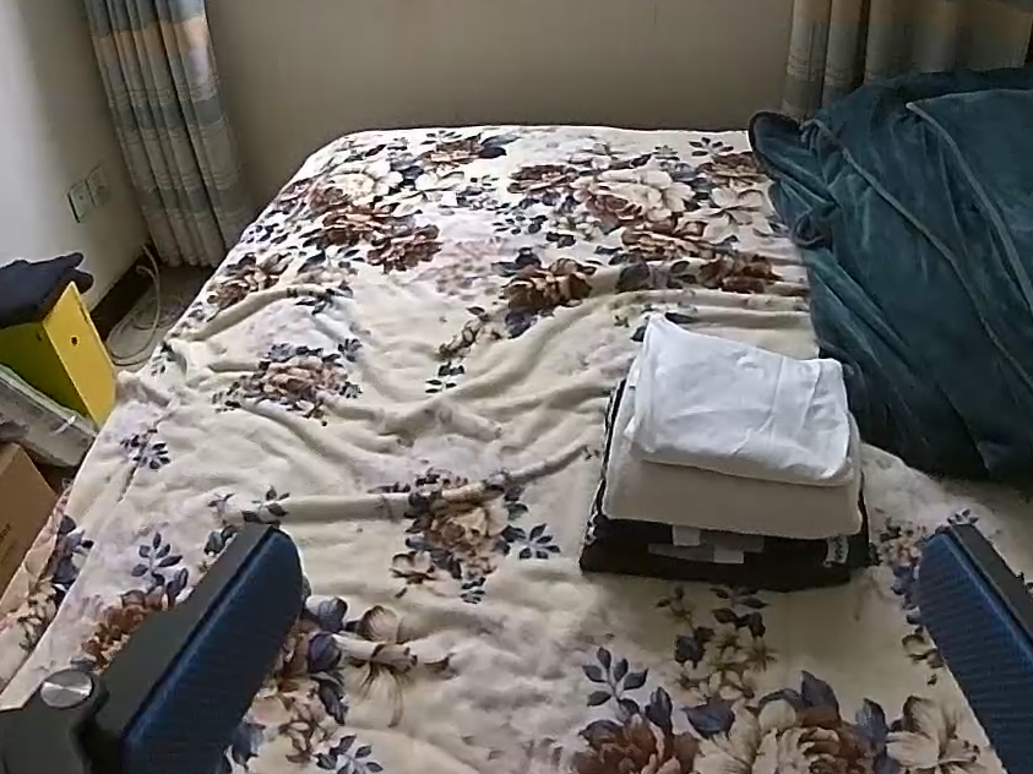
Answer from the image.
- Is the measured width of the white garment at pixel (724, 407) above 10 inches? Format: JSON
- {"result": false}
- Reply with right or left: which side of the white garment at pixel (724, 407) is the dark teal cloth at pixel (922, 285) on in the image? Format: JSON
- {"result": "right"}
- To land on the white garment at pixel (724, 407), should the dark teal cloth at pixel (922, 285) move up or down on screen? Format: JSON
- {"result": "down"}
